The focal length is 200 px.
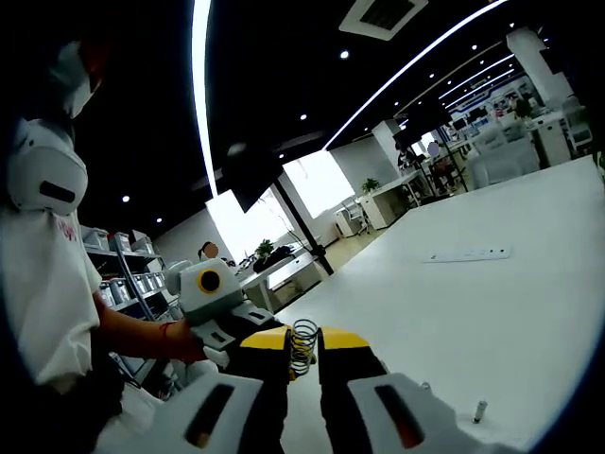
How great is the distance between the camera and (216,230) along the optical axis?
4.479 m

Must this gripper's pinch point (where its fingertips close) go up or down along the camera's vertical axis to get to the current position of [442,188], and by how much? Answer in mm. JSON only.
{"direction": "up", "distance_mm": 1098}

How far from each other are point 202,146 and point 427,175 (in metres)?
4.473

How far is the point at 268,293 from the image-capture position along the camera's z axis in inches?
107.98

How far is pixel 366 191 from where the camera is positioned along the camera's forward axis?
4.429m

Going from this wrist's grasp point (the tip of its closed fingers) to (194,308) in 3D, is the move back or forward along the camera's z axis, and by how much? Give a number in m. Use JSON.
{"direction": "forward", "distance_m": 0.054}

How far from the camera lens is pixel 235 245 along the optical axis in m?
4.560

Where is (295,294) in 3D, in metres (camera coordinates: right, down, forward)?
(-0.174, 0.992, 3.205)

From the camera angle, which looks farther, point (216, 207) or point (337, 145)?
point (337, 145)

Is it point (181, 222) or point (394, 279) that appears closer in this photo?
point (394, 279)

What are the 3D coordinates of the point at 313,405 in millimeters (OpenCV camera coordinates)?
(14, 311, 265)

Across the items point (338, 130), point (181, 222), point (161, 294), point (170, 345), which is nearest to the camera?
point (170, 345)

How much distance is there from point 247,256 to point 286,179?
2.335 metres

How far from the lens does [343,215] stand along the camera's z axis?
492.5 centimetres

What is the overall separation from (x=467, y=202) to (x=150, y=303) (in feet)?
10.803

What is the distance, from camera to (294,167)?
534.7cm

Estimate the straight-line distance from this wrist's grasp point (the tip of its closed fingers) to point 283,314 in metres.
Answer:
0.705

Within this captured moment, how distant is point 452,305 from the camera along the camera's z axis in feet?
1.002

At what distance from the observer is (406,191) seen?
13.015ft

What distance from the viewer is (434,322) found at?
30.2 centimetres

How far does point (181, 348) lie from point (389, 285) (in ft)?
1.767

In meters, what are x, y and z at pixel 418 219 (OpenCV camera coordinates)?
(0.577, -0.077, 0.907)

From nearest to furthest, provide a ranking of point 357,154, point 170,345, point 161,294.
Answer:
1. point 170,345
2. point 161,294
3. point 357,154

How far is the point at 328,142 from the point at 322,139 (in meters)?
0.193

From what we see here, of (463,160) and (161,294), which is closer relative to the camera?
(161,294)

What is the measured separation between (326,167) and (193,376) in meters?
5.726

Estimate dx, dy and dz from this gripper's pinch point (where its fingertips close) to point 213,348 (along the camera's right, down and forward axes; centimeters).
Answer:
(-8.9, 4.2, 2.1)
